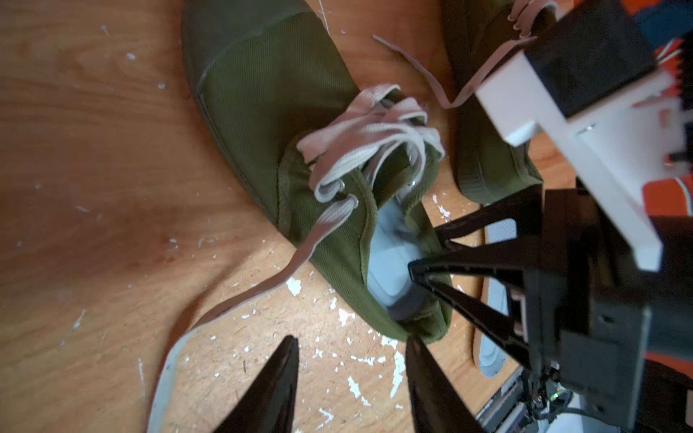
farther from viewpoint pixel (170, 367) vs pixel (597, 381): pixel (170, 367)
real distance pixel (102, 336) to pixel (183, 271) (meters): 0.04
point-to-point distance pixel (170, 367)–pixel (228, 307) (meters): 0.04
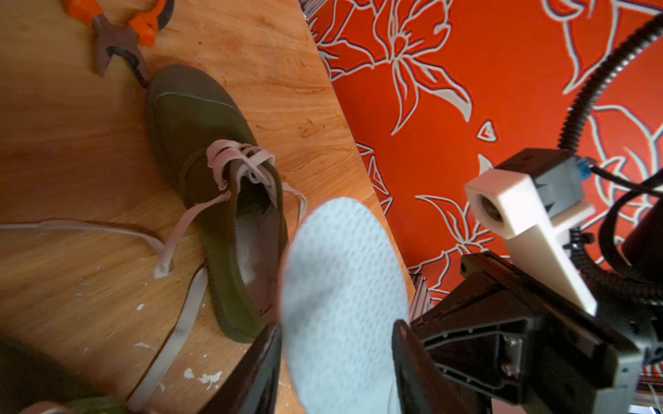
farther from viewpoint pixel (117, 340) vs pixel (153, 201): pixel (153, 201)
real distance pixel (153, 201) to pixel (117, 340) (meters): 0.10
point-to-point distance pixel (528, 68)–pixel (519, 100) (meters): 0.05
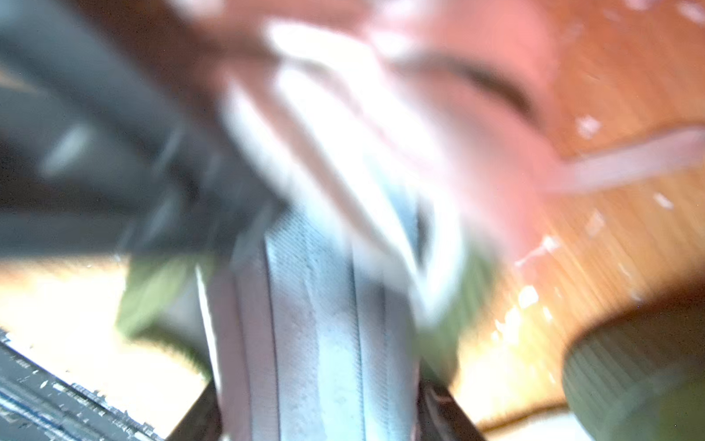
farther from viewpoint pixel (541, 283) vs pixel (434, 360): pixel (541, 283)
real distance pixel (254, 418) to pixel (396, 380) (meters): 0.04
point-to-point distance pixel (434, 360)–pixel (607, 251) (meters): 0.12
